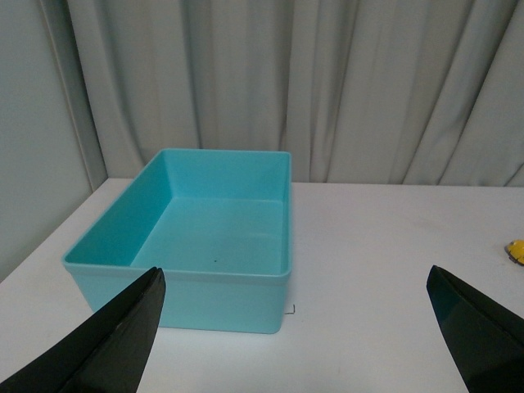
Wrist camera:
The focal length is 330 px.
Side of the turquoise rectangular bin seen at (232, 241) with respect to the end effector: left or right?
Hmm, left.

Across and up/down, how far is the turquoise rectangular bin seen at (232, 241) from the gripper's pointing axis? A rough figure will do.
Move the gripper 6 centimetres left and 25 centimetres down.

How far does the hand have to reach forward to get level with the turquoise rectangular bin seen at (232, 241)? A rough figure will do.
Close to 34 centimetres.

